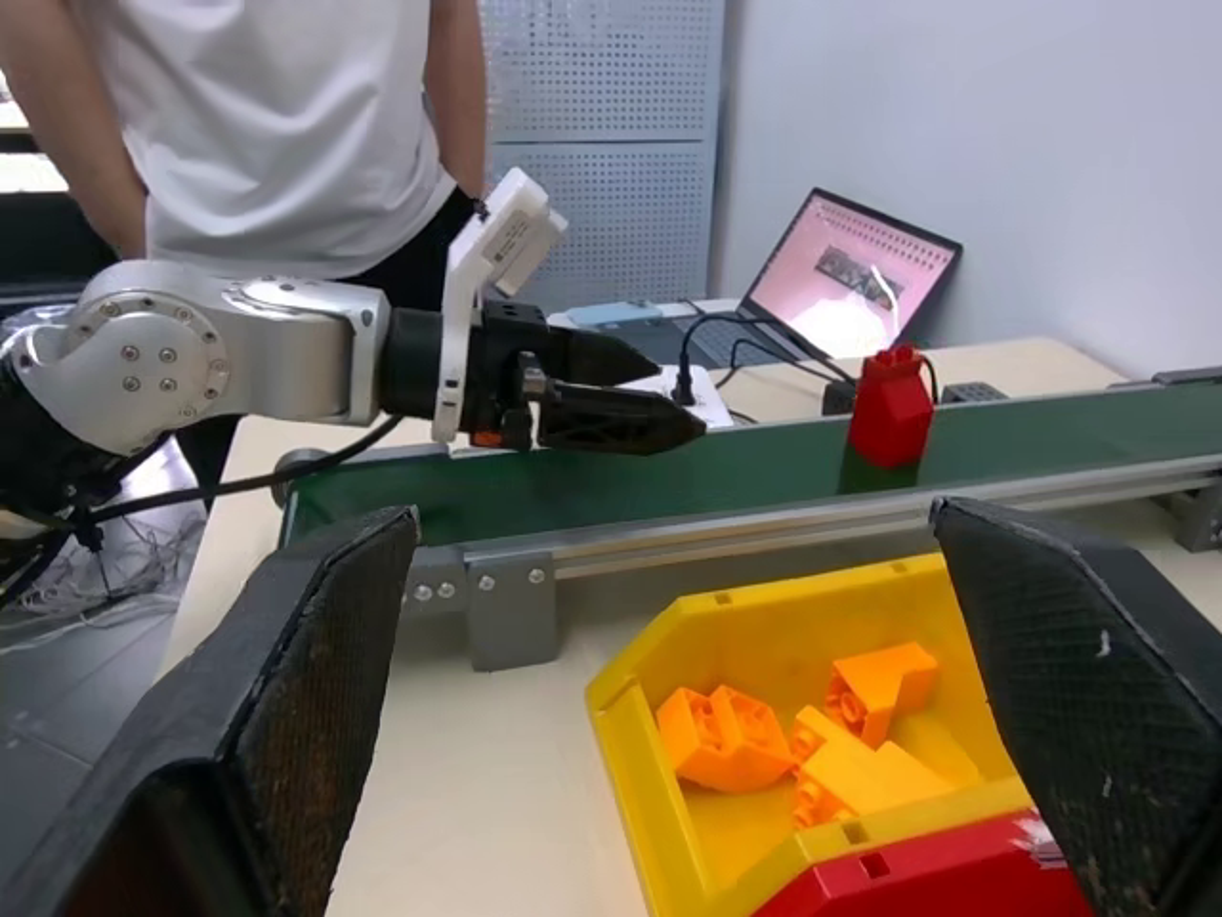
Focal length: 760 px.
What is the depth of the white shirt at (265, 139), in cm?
77.2
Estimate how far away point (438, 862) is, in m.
0.29
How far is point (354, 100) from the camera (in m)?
0.78
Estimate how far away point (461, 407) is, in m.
0.31
